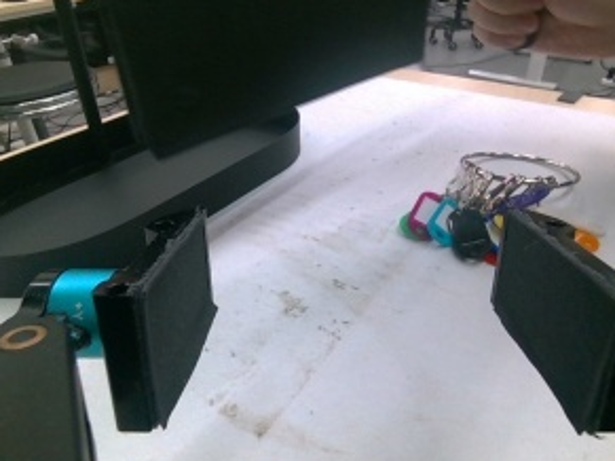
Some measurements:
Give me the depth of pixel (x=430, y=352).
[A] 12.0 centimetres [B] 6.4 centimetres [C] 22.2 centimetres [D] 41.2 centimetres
C

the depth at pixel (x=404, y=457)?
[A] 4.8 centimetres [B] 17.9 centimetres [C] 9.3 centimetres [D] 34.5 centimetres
B

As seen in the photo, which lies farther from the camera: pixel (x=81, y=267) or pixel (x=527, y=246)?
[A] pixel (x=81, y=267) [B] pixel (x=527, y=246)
A

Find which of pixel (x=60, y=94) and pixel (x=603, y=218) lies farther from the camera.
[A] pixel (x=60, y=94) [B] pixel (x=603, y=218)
A

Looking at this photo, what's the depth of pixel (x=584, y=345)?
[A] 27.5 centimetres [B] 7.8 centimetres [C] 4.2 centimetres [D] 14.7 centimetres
B

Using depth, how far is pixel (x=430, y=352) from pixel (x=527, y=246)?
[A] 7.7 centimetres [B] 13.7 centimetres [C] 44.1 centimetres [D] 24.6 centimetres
B

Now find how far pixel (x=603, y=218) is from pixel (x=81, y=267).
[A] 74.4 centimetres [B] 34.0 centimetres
B

